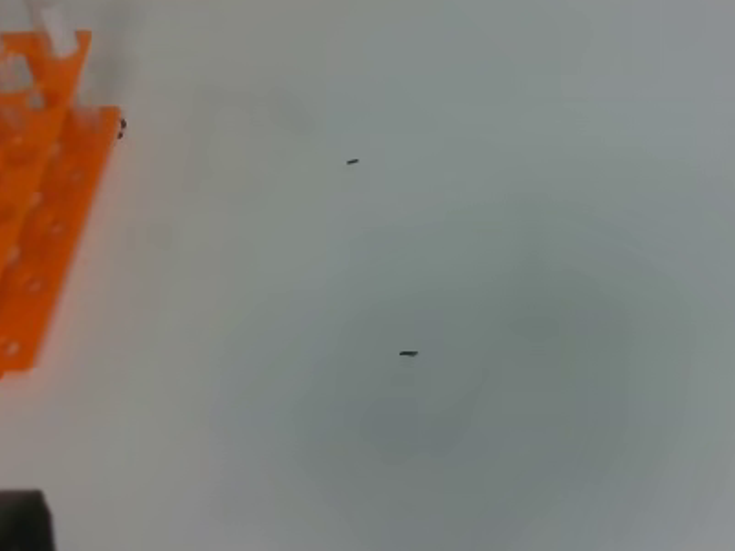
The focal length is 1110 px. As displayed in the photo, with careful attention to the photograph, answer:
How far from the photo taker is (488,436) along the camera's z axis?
1.447 ft

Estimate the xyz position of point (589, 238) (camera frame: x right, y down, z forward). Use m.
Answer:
(0.102, -0.017, 0.506)

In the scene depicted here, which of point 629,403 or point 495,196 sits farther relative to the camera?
point 495,196

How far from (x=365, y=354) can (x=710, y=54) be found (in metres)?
0.264

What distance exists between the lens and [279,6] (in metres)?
0.644

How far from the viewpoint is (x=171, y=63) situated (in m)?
0.615

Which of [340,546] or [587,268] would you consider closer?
[340,546]

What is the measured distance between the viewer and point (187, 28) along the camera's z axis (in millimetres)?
635

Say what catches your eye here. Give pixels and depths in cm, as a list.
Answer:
- bare table [554, 297]: 48.5 cm

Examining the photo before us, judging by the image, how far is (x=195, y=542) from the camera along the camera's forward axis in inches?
16.62

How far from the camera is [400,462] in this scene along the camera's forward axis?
0.437 m

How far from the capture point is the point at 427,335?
47.8cm

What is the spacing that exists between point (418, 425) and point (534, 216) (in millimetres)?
127

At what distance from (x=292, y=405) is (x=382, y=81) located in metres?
0.209

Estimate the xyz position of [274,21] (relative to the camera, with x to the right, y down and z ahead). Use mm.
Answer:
(-52, -143, 635)

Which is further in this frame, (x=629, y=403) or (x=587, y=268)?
(x=587, y=268)

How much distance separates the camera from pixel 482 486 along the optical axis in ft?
1.399

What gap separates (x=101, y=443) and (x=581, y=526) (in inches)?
7.55
